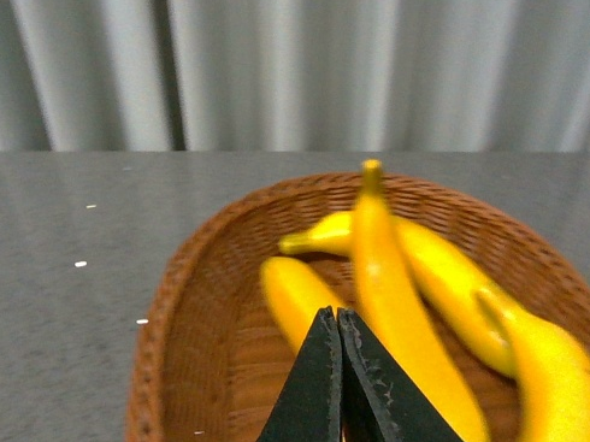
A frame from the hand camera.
- front-most of the surface at 328,396, the surface at 68,389: surface at 328,396
- 3D distance between the surface at 426,388 and the surface at 69,25 (mm): 561
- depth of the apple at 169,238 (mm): not in frame
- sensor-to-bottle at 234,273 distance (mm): not in the image
